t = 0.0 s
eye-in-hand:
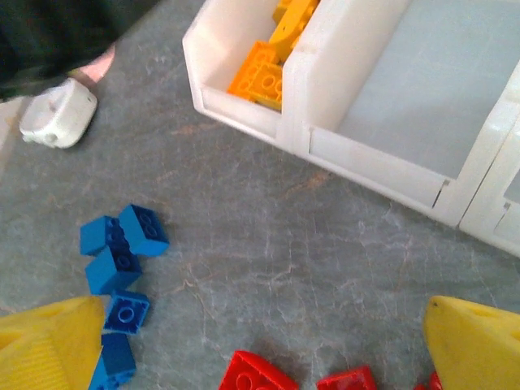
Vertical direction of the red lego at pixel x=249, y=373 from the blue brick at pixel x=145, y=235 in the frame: down
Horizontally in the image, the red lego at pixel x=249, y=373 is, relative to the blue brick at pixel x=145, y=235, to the right.
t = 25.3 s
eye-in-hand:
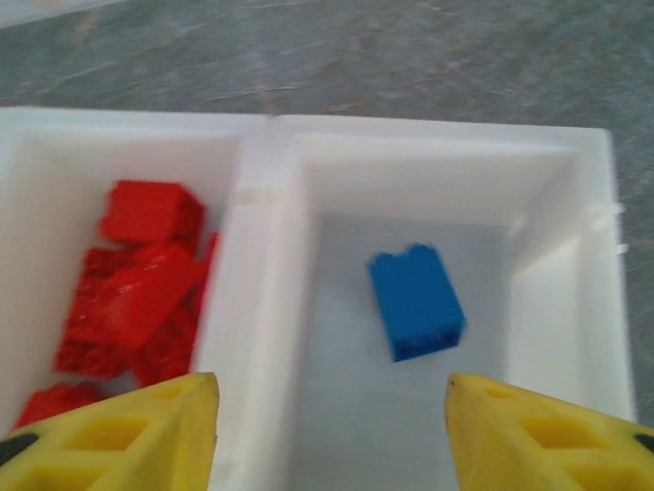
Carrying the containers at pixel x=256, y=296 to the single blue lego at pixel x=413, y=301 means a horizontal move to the right in the frame.
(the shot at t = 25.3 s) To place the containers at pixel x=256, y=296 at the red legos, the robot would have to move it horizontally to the left in the image.
